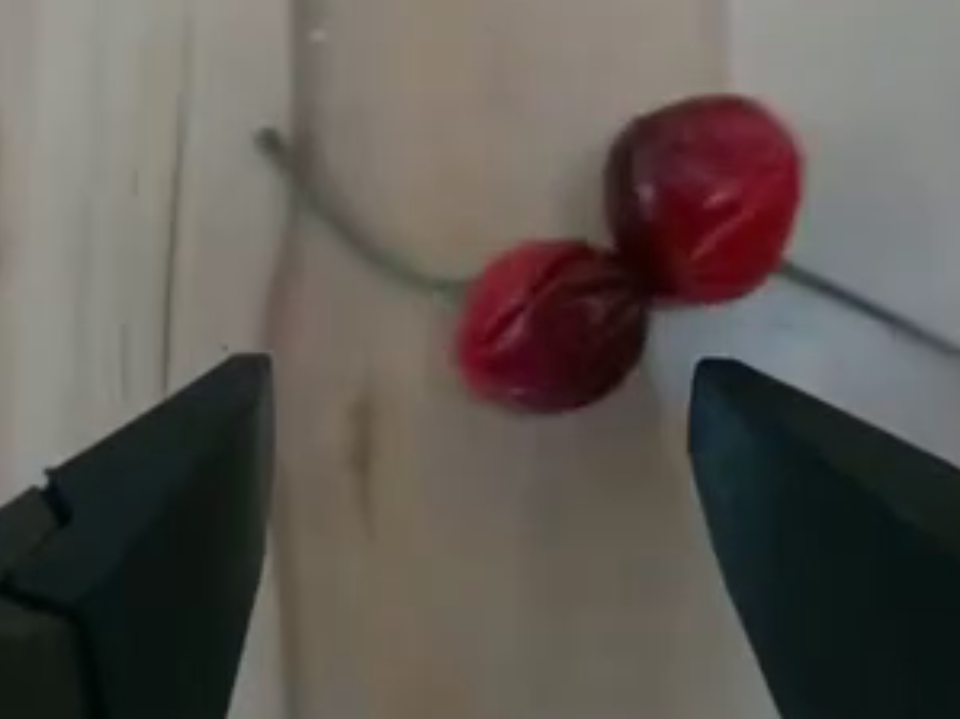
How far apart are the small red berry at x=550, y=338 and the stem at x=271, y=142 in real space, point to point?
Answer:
4.3 cm
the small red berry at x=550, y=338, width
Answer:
2.1 cm
